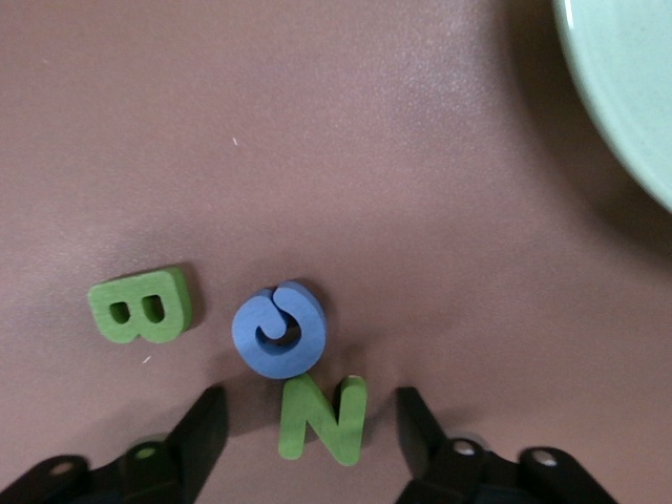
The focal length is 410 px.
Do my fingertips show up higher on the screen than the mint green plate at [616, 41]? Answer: no
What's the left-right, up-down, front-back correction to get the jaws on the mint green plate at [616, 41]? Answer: 9.2 cm to the right, 12.6 cm up, 3.3 cm back
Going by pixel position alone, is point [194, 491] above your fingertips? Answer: no
